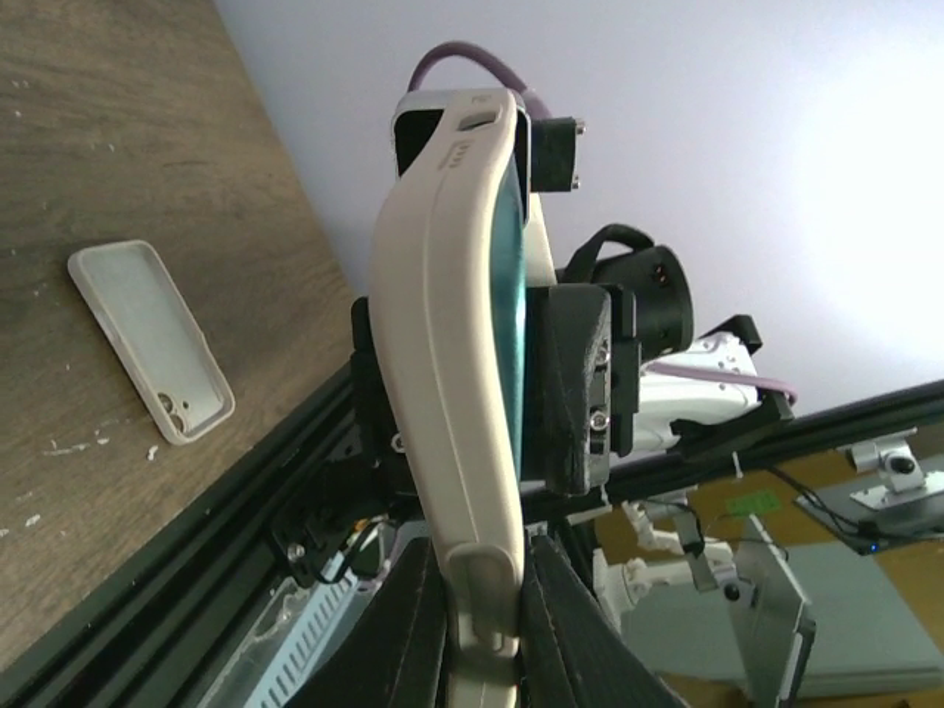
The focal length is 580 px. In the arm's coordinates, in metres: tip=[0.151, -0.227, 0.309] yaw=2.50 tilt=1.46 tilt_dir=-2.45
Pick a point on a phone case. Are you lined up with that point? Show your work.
Phone case: at (129, 291)
Where the gripper would land if lowered straight down: left of the picture
Offset right in the picture ~ 0.015 m
Offset up in the picture ~ 0.304 m
Picture right, in the arm's axes = (cos(yaw), sin(yaw)) = (cos(2.50), sin(2.50)) = (-0.801, 0.598)
Picture up, in the arm's axes = (-sin(yaw), cos(yaw)) = (-0.598, -0.801)
Move = offset right * picture right + offset up * picture up = 0.015 * (-0.801, 0.598) + 0.304 * (-0.598, -0.801) = (-0.194, -0.235) m
Goal = tip + move = (0.151, -0.227) + (-0.194, -0.235) = (-0.043, -0.462) m
Distance to move = sqrt((-0.194)**2 + (-0.235)**2) = 0.305 m
Lined up (within 0.02 m)? 0.305 >= 0.02, so no
